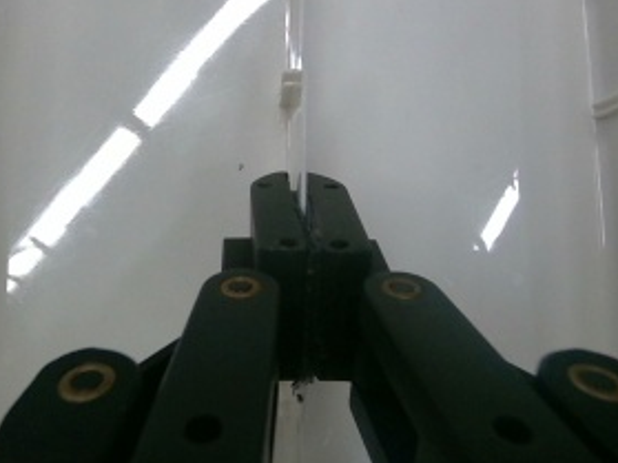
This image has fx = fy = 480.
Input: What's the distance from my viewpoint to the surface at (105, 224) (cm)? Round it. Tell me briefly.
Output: 17 cm from the camera.
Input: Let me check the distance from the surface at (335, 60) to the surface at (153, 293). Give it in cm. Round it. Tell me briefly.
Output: Looks like 11 cm.
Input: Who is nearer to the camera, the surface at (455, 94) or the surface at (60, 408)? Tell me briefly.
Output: Should be the surface at (60, 408).
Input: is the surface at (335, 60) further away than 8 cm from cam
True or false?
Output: true
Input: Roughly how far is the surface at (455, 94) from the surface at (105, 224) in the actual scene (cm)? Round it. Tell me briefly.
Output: They're about 14 cm apart.
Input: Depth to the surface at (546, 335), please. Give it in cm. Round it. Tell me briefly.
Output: Estimated at 18 cm.
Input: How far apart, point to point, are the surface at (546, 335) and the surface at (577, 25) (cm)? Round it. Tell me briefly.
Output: It comes to 12 cm.
